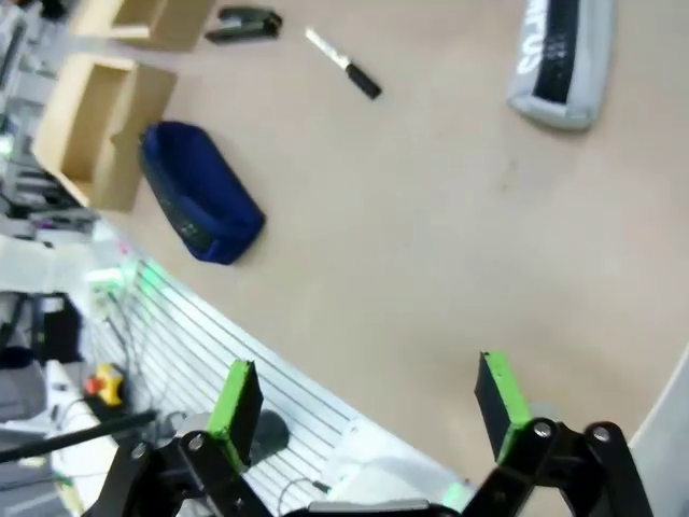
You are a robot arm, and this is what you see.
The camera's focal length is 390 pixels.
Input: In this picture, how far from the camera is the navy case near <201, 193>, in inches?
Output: 16.7 in
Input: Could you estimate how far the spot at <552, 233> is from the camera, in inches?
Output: 12.1 in
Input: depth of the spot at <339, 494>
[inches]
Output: 18.6 in
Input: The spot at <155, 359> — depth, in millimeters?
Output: 781 mm
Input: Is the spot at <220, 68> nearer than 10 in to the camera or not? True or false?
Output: false
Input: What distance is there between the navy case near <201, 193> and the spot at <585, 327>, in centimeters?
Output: 41.6 cm
